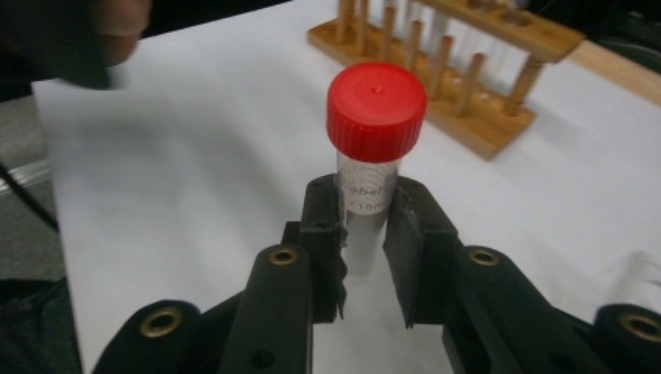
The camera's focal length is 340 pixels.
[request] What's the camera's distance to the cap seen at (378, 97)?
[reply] 6 cm
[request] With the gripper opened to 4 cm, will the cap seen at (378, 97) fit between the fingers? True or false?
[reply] True
